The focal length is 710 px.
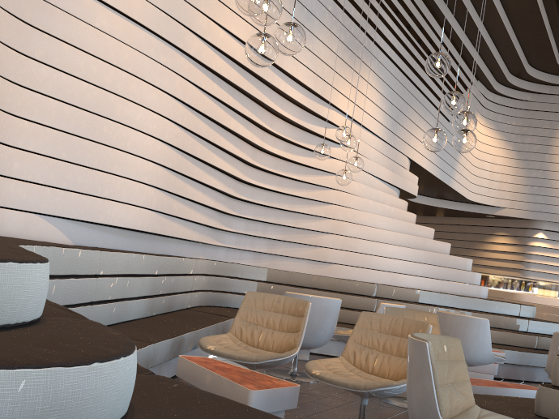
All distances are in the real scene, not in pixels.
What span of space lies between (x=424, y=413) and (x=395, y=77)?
772 cm

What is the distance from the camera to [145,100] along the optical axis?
5276mm

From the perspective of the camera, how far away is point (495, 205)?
52.0ft

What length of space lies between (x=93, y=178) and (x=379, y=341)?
2.20 meters

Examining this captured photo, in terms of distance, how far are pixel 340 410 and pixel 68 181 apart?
8.22ft

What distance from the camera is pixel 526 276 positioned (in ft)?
53.6

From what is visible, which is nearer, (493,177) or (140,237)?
(140,237)

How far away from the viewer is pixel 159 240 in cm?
634

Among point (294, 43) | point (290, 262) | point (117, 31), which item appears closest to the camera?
point (294, 43)

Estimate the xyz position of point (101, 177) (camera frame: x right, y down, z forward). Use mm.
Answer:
(-1223, -222, 4887)

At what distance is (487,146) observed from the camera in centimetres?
1575

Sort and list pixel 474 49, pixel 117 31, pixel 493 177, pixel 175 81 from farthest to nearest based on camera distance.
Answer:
1. pixel 493 177
2. pixel 474 49
3. pixel 175 81
4. pixel 117 31

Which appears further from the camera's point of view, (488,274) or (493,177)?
(488,274)

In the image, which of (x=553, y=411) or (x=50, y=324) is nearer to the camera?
(x=50, y=324)

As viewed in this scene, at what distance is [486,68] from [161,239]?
33.1 feet

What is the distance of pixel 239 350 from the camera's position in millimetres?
4849

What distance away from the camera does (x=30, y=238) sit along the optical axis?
435 centimetres

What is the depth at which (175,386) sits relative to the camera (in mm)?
2247

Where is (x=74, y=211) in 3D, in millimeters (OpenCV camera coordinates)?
(-1353, 10, 4675)

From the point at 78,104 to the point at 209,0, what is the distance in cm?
178

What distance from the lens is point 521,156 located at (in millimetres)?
15923

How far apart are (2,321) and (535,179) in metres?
15.4

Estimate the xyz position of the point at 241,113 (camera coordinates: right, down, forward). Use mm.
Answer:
(-370, -912, 6883)
